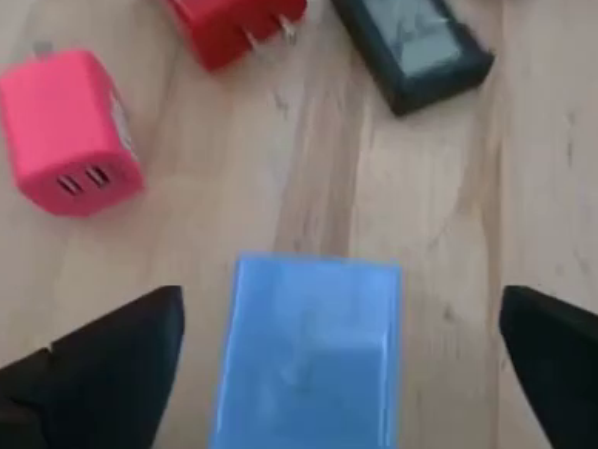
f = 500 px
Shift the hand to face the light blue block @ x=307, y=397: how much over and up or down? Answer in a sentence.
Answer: The in-plane displacement between the gripper axis and the light blue block @ x=307, y=397 amounts to 0 inches left and 1 inch down.
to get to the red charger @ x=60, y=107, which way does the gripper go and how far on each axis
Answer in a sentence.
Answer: To touch the red charger @ x=60, y=107, the robot must shift its gripper 3 inches left, 1 inch up and 2 inches forward.
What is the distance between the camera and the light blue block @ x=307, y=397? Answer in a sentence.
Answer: The camera's distance to the light blue block @ x=307, y=397 comes out to 5 inches.
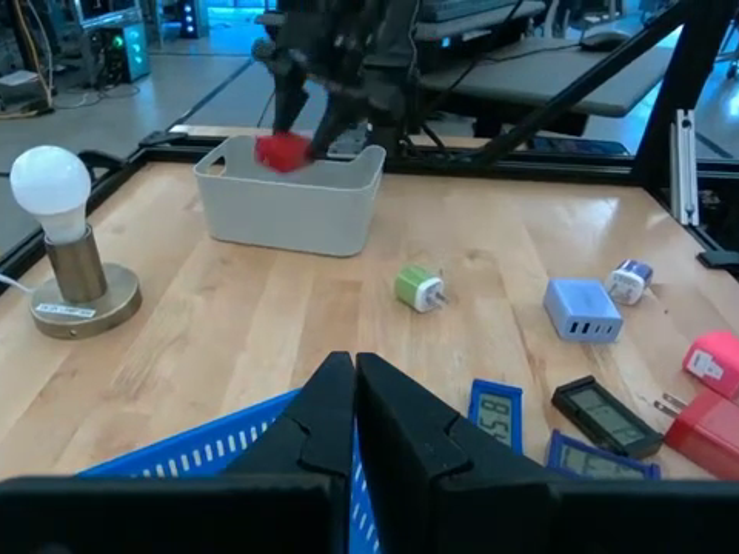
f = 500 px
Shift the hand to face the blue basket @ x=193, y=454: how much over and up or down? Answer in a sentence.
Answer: The in-plane displacement between the gripper axis and the blue basket @ x=193, y=454 amounts to 3 inches left and 5 inches down.
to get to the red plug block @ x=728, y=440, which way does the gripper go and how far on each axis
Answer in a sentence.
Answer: To touch the red plug block @ x=728, y=440, the robot must shift its gripper 10 inches right, 6 inches down and 6 inches forward.
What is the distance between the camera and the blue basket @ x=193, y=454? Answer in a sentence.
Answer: The camera's distance to the blue basket @ x=193, y=454 comes out to 11 inches.
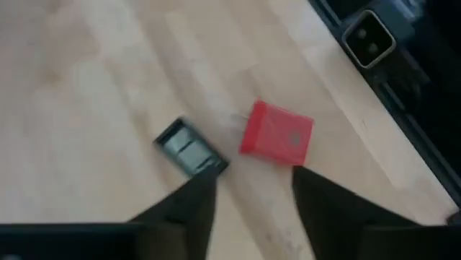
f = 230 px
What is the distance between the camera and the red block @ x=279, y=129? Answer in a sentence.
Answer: The camera's distance to the red block @ x=279, y=129 comes out to 8 inches.
